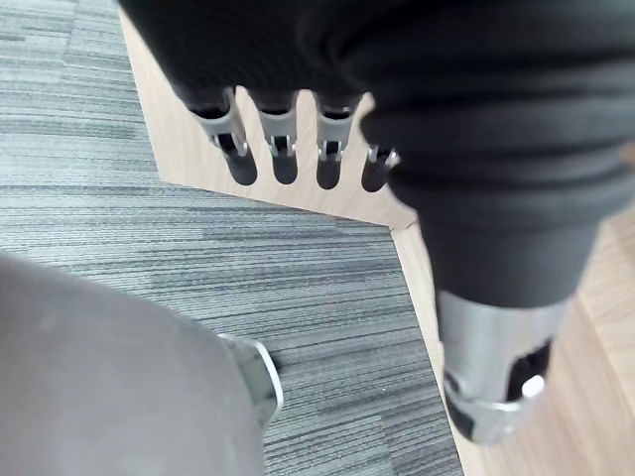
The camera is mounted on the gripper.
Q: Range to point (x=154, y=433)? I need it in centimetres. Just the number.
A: 7.4
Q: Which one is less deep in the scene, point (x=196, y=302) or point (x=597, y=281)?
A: point (x=196, y=302)
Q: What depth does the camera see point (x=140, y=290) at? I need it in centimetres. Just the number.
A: 42.2
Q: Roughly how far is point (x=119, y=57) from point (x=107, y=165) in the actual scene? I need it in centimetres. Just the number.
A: 25.7
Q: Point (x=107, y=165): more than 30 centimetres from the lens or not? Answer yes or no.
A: Yes.
